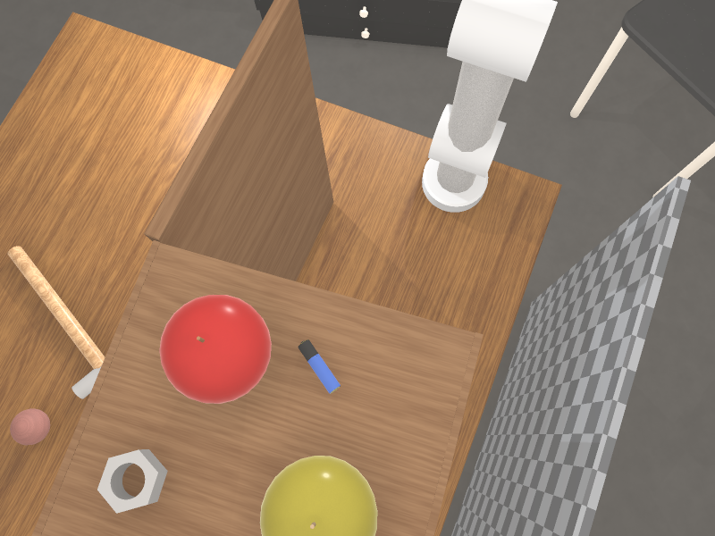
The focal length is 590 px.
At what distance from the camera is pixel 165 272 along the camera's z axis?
485 mm

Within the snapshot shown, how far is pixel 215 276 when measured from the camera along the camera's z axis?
483 mm

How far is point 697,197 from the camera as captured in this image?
1.870 m

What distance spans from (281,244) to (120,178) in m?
0.432

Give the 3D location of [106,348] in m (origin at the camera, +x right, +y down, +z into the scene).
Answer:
(-0.428, 0.138, 1.009)

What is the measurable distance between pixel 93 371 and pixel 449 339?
2.396 ft

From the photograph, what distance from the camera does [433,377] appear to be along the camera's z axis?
1.494ft

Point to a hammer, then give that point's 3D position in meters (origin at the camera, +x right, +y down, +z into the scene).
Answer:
[63,319], at (-0.498, 0.087, 0.999)

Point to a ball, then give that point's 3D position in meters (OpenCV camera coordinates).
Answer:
(29, 426), at (-0.513, 0.248, 0.925)

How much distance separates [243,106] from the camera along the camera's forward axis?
551 mm

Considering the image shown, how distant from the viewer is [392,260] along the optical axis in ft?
3.404

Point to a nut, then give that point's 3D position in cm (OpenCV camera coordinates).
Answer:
(115,475), at (-17.6, 15.1, 42.9)

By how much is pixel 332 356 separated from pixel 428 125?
1.622m

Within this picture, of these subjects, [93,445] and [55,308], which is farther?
[55,308]

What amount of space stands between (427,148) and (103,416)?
2.602ft

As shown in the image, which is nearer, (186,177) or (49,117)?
(186,177)

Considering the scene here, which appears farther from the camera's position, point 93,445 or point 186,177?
point 186,177

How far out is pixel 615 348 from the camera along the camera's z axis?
905 millimetres

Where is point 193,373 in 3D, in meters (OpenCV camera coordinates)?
(-0.110, 0.071, 0.395)

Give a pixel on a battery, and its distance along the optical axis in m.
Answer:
[319,366], 0.450 m

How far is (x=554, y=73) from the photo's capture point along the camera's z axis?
6.587ft
